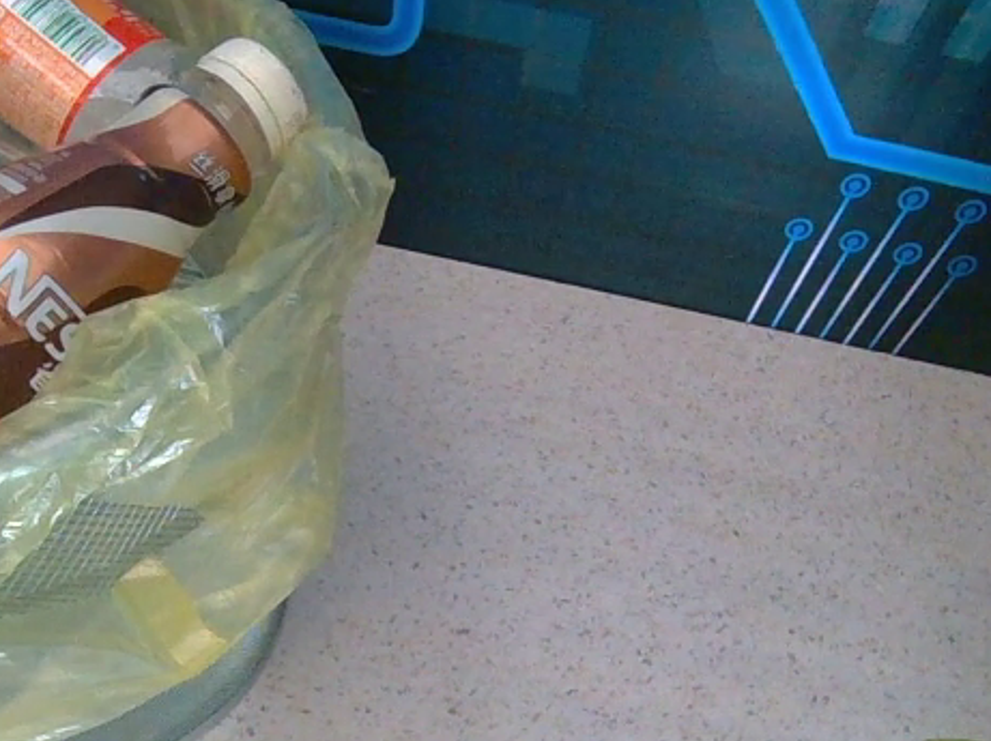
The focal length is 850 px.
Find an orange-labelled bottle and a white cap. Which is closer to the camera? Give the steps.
Orange-labelled bottle: at (48, 35), depth ≈ 25.5 cm
White cap: at (256, 82), depth ≈ 23.0 cm
Depths: 23.0 < 25.5
Answer: white cap
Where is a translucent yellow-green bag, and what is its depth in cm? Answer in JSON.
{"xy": [241, 443], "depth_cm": 22.1}
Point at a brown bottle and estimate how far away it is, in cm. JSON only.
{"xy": [16, 271], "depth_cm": 18.6}
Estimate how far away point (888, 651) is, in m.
0.479
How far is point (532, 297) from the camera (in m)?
0.602
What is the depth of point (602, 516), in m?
0.506
